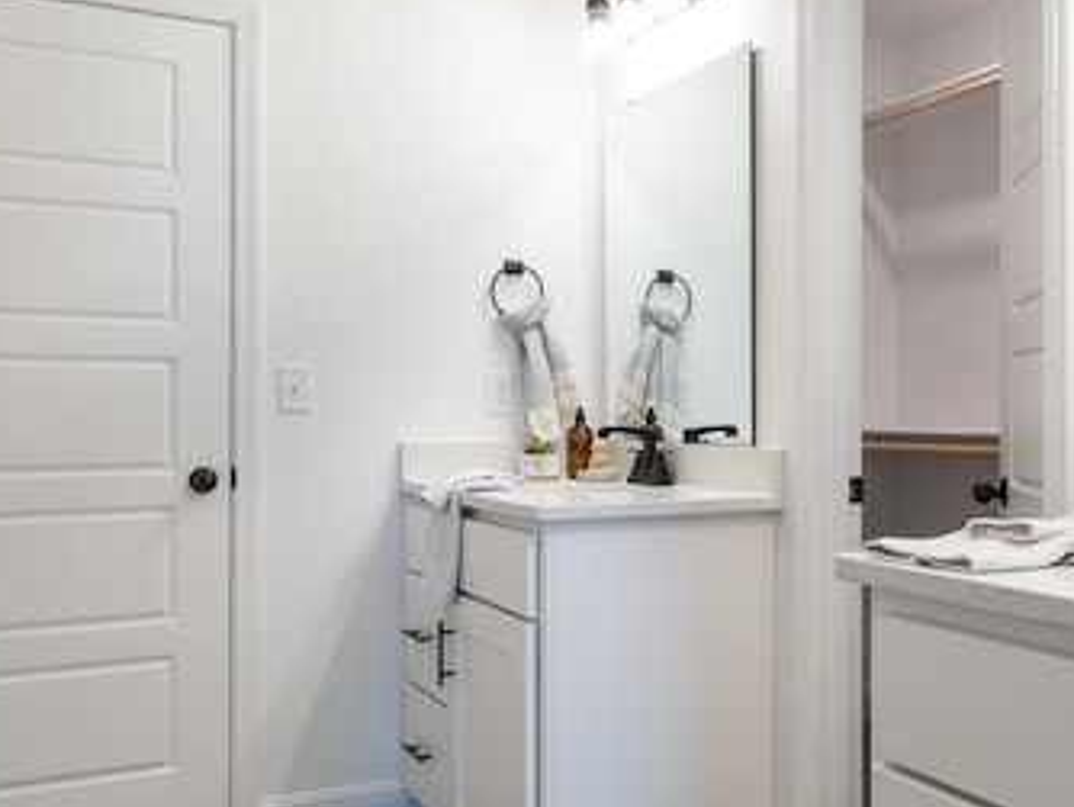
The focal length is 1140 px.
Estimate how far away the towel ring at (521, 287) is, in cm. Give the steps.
Edge pixels: (487, 287), (547, 287)
True span ≈ 16.4 cm
Apparent span = 547 - 487 = 60 px
Distance = focal length × true span / apparent span = 1140 × 16.4 / 60 = 311.6 cm
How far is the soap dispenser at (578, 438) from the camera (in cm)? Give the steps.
Edge pixels: (577, 406), (577, 478)
True span ≈ 18.7 cm
Apparent span = 478 - 406 = 72 px
Distance = focal length × true span / apparent span = 1140 × 18.7 / 72 = 296.1 cm
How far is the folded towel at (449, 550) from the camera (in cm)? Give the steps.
Edge pixels: (514, 474), (436, 613)
True span ≈ 35.0 cm
Apparent span = √((514 - 436)² + (613 - 474)²) = 159 px
Distance = focal length × true span / apparent span = 1140 × 35.0 / 159 = 250.9 cm
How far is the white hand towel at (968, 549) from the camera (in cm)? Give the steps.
Edge pixels: (865, 546), (1066, 557)
True span ≈ 23.1 cm
Apparent span = √((1066 - 865)² + (557 - 546)²) = 201 px
Distance = focal length × true span / apparent span = 1140 × 23.1 / 201 = 131.0 cm
